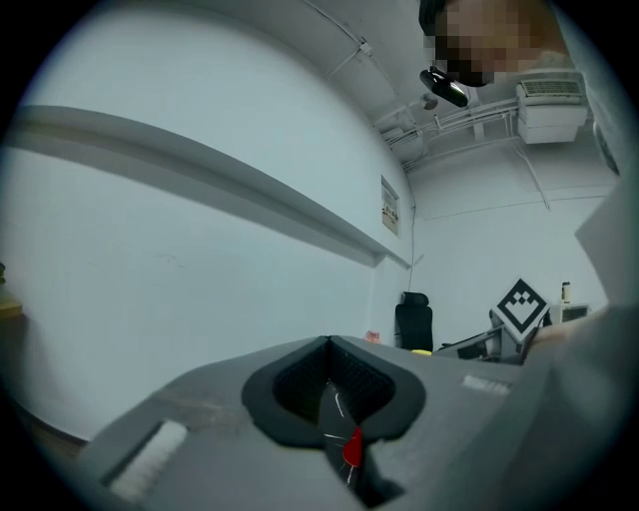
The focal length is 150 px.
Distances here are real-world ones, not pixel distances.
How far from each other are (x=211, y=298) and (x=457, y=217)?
2348mm

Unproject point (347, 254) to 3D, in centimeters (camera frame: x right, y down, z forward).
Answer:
(18.7, -3.8, 110.8)

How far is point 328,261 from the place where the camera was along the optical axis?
969 mm

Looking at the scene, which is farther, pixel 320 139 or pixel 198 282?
pixel 320 139

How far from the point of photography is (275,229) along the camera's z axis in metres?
0.734

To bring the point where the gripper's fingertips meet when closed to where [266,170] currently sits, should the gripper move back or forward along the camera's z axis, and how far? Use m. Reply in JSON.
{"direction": "forward", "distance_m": 0.433}

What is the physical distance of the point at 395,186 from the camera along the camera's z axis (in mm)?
1564

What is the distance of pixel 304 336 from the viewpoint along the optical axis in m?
0.795

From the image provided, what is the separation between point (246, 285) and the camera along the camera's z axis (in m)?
0.616

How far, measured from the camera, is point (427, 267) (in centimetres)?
158.5

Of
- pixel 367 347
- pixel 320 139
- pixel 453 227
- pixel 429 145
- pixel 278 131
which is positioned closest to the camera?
pixel 367 347

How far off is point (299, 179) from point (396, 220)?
1.283 meters

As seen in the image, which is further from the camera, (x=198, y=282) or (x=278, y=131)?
(x=278, y=131)

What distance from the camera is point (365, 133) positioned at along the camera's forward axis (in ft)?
4.031

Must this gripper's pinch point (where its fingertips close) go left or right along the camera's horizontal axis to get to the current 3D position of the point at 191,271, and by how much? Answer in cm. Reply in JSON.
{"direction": "left", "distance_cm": 51.7}

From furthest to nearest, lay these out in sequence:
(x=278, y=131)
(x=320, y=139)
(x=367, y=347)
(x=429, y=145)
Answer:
1. (x=429, y=145)
2. (x=320, y=139)
3. (x=278, y=131)
4. (x=367, y=347)

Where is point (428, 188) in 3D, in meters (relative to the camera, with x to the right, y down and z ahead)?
(1.477, -0.994, 1.730)

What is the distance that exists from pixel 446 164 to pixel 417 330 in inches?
87.73

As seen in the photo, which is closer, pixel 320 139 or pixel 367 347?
pixel 367 347

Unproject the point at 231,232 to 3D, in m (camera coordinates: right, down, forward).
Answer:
(-0.399, -0.118, 0.590)

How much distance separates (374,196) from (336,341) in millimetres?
1276

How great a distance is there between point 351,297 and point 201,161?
1.201 metres

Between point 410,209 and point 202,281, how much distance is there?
7.533 feet

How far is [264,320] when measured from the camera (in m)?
0.655

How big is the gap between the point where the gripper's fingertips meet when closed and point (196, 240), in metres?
0.650

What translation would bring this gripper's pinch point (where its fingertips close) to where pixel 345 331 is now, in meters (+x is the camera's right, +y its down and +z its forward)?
(0.161, 0.483, 0.926)

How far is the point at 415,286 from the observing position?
1635 mm
